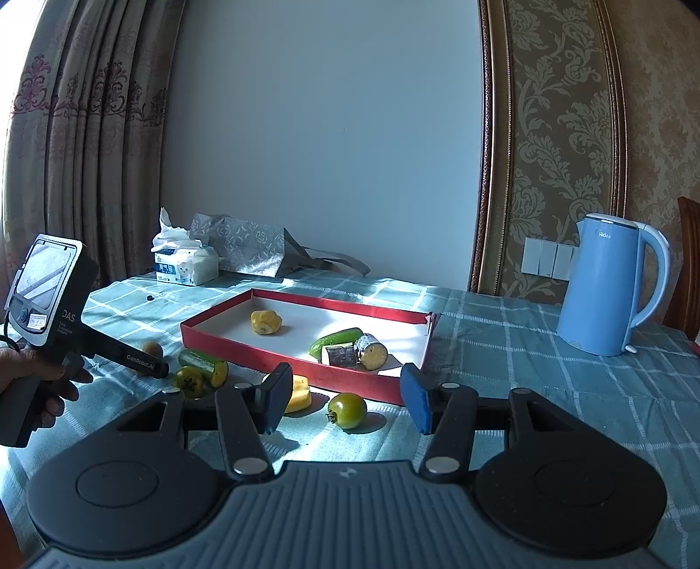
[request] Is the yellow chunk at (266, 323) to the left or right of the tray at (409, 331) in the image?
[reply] left
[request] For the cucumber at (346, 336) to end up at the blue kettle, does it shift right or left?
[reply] right
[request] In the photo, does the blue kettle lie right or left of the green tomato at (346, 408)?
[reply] right
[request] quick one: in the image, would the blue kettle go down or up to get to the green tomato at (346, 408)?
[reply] down
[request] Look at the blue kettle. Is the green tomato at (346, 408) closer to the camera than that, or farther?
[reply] closer
